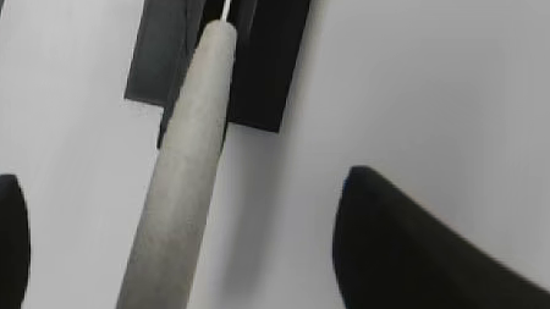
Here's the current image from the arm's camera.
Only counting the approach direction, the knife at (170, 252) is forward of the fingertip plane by 2.5 centimeters.
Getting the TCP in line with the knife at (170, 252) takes 0.3 centimeters to the left and 2.9 centimeters down.
